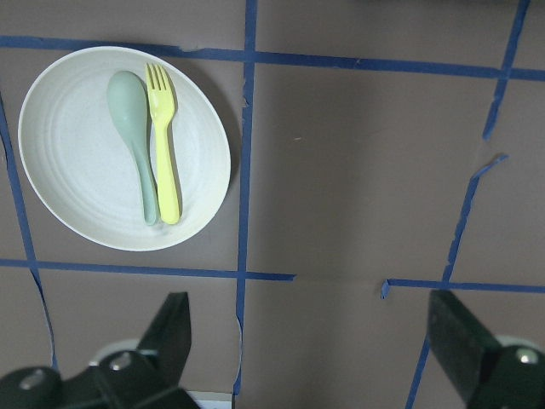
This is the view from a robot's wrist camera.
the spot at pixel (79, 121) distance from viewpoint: 391 millimeters
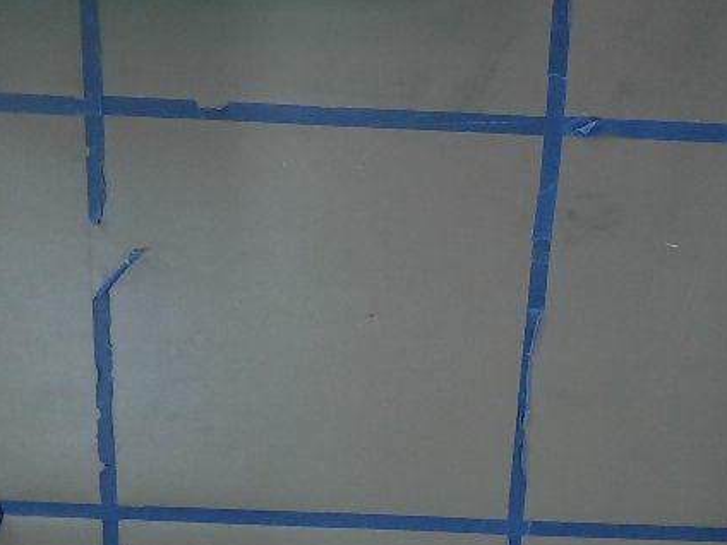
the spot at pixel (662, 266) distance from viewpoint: 435 millimeters
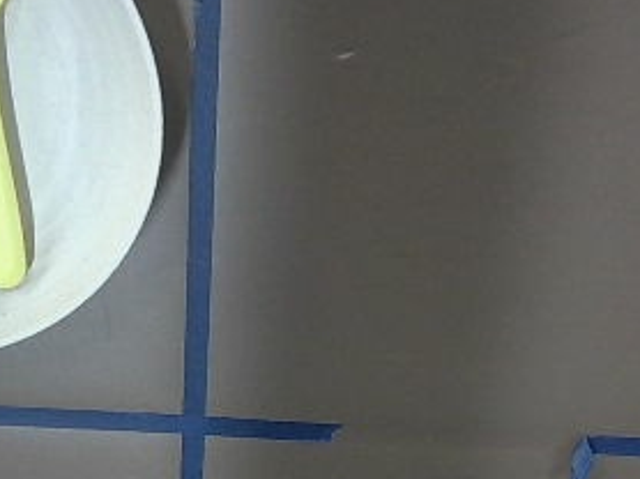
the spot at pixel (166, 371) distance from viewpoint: 451 millimeters
